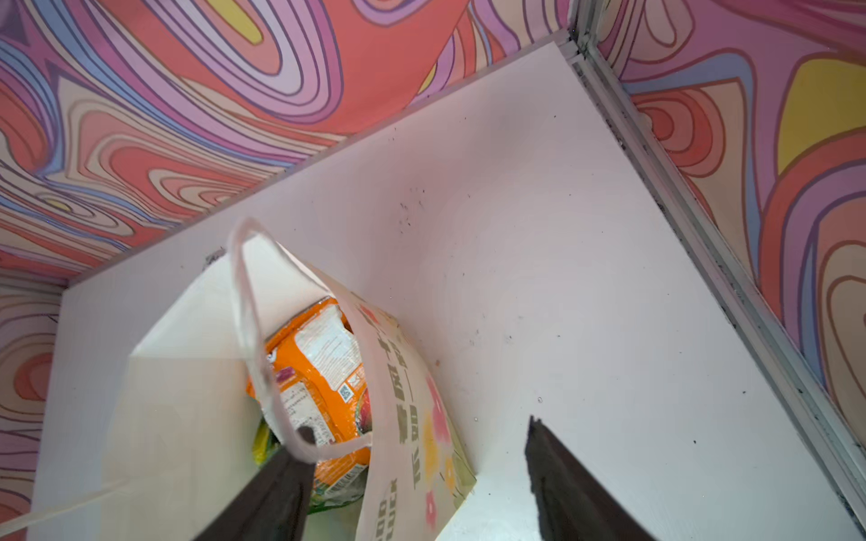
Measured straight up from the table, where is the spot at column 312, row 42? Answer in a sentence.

Its height is 0.140 metres.

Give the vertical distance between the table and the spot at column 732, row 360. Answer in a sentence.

It's 0.000 metres up.

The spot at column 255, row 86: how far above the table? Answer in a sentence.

It's 0.129 metres up.

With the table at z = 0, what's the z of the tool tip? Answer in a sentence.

I'd estimate 0.304 metres.

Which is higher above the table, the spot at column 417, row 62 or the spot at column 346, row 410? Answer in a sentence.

The spot at column 346, row 410 is higher.

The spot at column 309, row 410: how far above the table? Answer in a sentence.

Its height is 0.167 metres.

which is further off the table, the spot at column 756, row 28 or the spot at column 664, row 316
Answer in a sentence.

The spot at column 756, row 28 is higher.

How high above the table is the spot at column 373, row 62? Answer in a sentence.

It's 0.077 metres up.

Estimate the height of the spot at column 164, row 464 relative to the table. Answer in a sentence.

Its height is 0.237 metres.

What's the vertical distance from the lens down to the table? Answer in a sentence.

It's 0.404 metres up.

